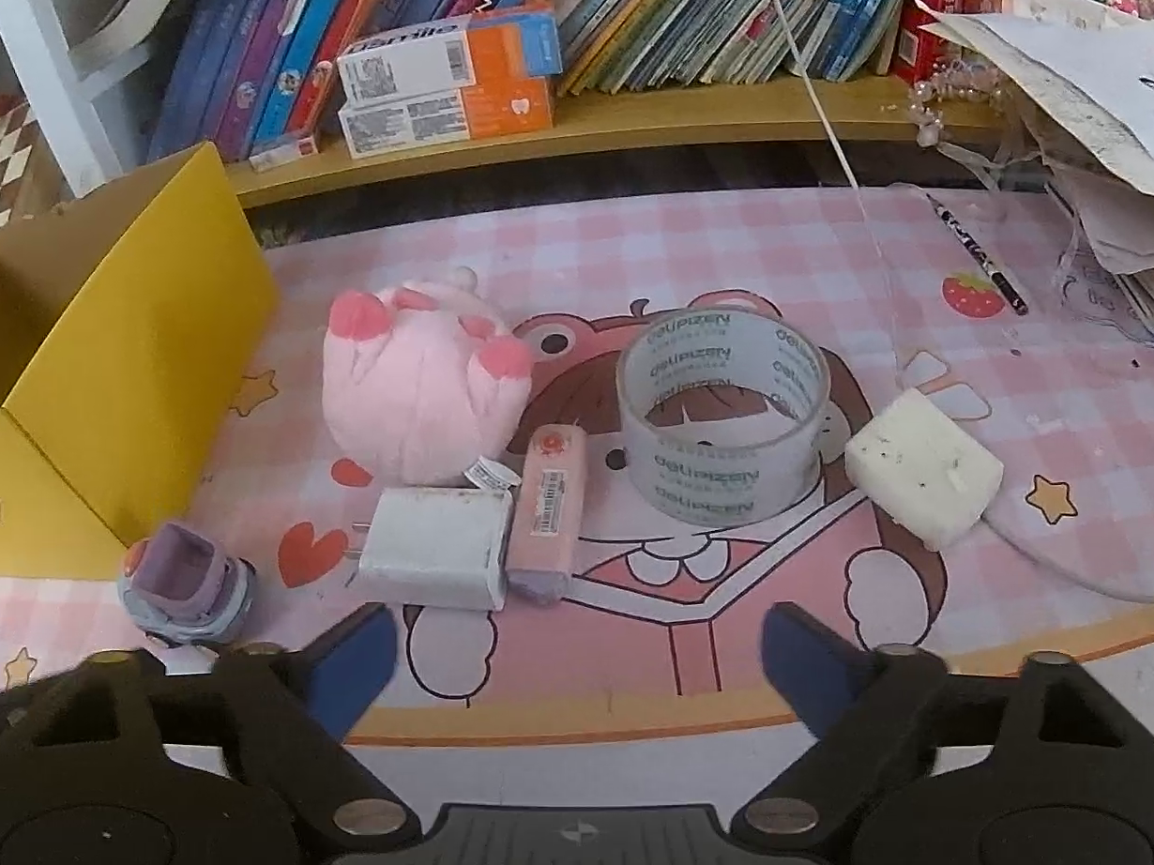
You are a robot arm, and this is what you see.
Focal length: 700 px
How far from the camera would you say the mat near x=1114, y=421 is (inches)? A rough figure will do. Around 11 in
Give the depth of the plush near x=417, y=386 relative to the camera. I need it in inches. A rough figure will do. Around 10 in
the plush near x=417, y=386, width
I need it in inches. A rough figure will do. Around 3 in
